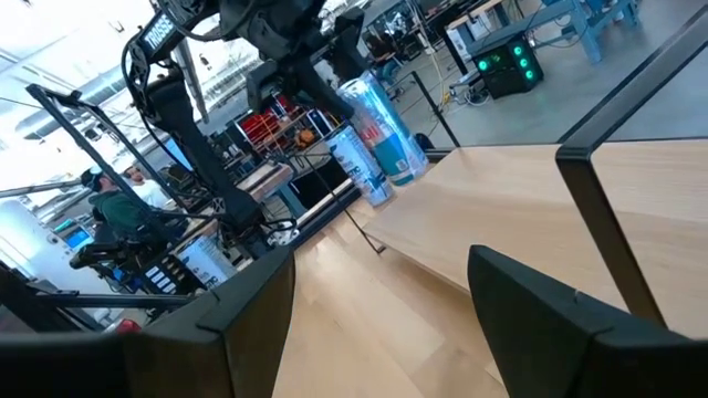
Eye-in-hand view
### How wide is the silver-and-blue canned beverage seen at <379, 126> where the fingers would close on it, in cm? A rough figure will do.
5 centimeters.

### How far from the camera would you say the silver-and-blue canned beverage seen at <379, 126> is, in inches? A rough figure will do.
16 inches.

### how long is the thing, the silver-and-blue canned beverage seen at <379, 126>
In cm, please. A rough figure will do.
14 centimeters.

